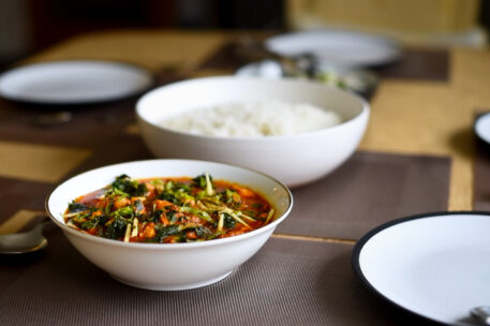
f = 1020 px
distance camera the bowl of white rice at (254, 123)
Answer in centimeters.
107.4 cm

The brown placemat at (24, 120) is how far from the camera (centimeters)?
130.2 cm

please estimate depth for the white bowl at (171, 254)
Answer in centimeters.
80.6 cm

